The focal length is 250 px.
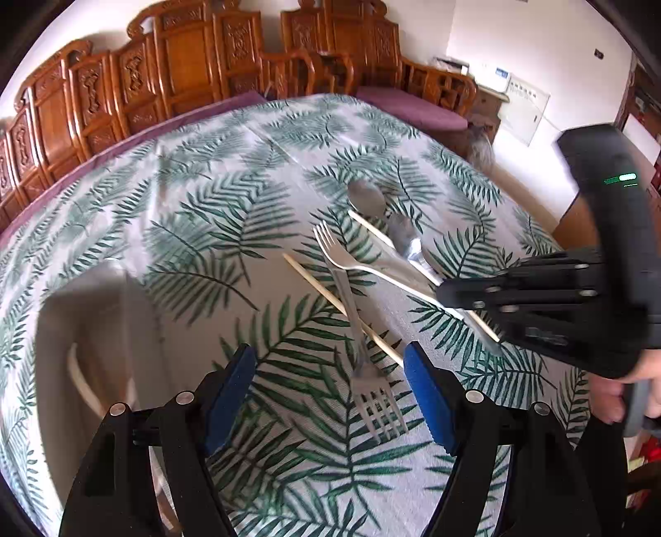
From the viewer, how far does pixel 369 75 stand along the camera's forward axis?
1.050m

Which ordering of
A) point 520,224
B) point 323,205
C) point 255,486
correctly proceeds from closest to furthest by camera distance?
1. point 255,486
2. point 323,205
3. point 520,224

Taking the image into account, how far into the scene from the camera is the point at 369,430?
0.148m

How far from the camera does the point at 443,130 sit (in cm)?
84.1

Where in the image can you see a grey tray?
(99, 331)

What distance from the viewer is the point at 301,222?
252mm

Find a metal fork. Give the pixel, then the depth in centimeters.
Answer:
(362, 362), 17.5 centimeters

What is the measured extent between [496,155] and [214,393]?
6.363 ft

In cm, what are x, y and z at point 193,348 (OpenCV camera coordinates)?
(-10.4, 5.2, 17.0)

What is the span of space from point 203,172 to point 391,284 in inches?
11.49

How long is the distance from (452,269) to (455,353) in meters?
0.088

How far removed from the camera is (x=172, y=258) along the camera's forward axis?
21.6 cm

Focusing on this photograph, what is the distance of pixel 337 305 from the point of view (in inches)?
7.87

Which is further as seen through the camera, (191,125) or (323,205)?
(191,125)

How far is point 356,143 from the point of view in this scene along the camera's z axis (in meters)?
0.368

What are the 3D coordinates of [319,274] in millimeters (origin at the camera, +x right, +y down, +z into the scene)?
(-9, -5, 216)

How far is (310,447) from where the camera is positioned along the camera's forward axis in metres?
0.139

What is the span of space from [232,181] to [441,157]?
1.124 ft

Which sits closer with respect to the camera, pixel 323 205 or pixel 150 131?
pixel 323 205
